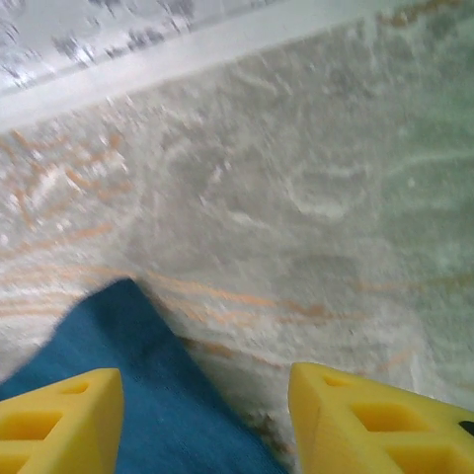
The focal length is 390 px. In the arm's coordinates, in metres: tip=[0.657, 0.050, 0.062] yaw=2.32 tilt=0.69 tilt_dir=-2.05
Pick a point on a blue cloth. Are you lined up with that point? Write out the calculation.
Blue cloth: at (181, 429)
Spot straight below the gripper: (233, 364)
Gap right in the picture ≈ -0.018 m
Gap up in the picture ≈ -0.019 m
Picture right, in the arm's axes = (cos(yaw), sin(yaw)) = (cos(2.32), sin(2.32)) = (-0.681, 0.732)
Picture up, in the arm's axes = (-sin(yaw), cos(yaw)) = (-0.732, -0.681)
Move = gap right * picture right + gap up * picture up = -0.018 * (-0.681, 0.732) + (-0.019) * (-0.732, -0.681) = (0.026, 0.000) m
New position = tip + move = (0.657, 0.050) + (0.026, 0.000) = (0.683, 0.050) m
Length of the move = sqrt(0.026^2 + 0.000^2) = 0.026 m
Lined up (within 0.02 m)? 0.026 >= 0.02, so no
